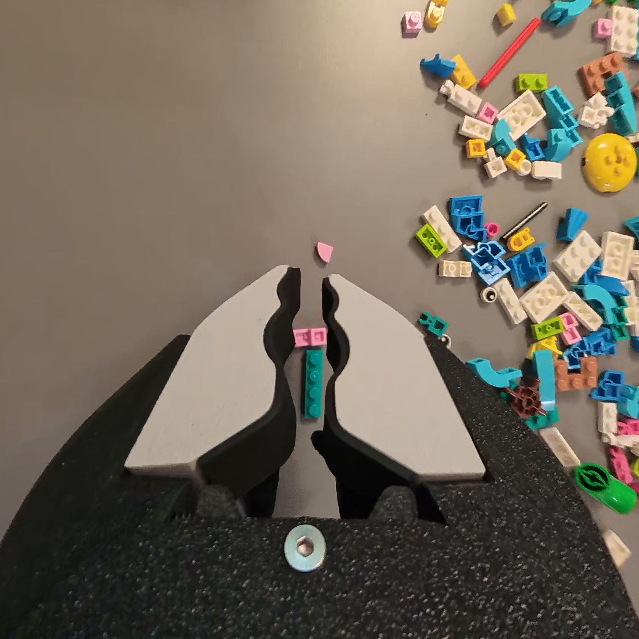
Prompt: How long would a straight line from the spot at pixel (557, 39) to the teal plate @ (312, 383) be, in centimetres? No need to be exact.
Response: 22 cm

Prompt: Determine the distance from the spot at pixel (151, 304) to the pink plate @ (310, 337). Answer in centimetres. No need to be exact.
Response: 7 cm

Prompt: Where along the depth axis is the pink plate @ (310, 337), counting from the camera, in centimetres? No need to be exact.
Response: 17 cm

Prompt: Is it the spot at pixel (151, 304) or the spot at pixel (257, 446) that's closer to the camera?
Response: the spot at pixel (257, 446)

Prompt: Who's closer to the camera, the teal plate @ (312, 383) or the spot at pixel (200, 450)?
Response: the spot at pixel (200, 450)

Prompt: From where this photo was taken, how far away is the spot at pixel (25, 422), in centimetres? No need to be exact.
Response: 15 cm

